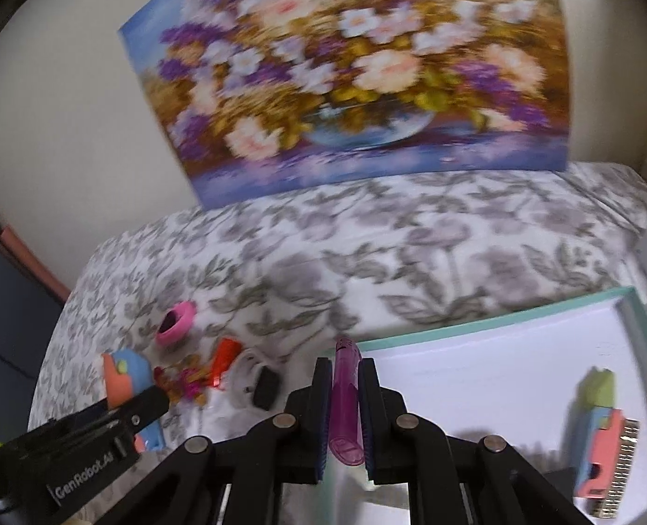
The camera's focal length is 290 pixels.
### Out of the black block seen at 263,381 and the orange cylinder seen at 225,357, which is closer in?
black block

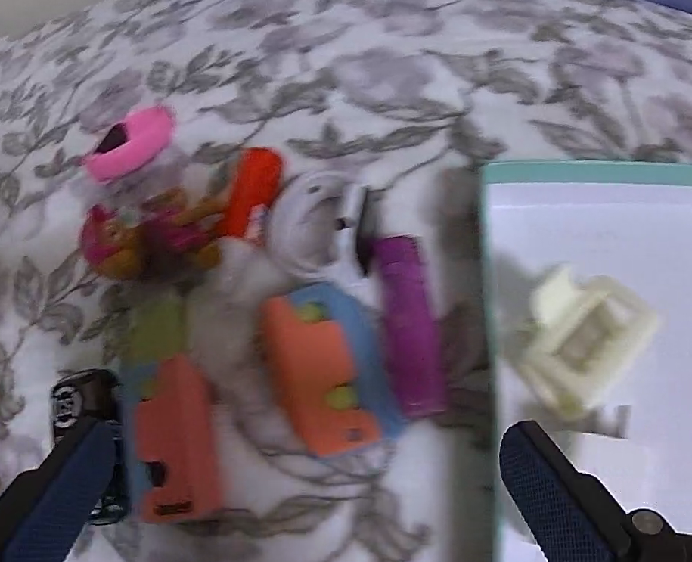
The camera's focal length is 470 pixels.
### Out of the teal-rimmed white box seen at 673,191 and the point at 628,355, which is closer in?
point at 628,355

